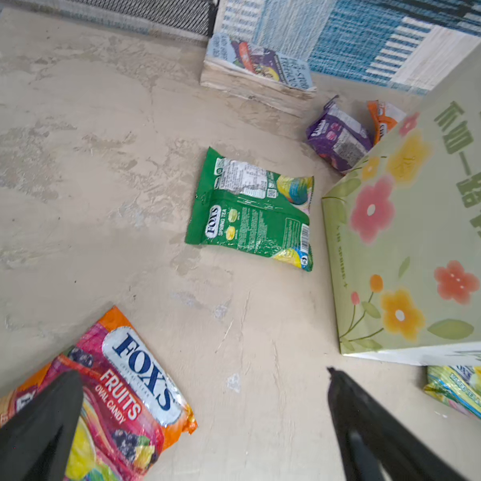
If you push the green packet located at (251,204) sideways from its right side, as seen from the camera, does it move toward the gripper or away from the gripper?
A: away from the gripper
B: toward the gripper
B
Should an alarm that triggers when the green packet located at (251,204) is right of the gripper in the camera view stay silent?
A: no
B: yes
A
